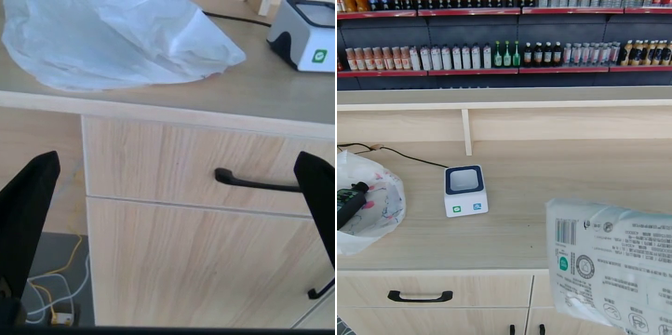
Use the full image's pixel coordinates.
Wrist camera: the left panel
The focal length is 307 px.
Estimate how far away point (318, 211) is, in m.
0.112
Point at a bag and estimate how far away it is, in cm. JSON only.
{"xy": [112, 42], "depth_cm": 27.7}
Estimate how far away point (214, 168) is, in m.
0.358
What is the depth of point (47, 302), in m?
1.082
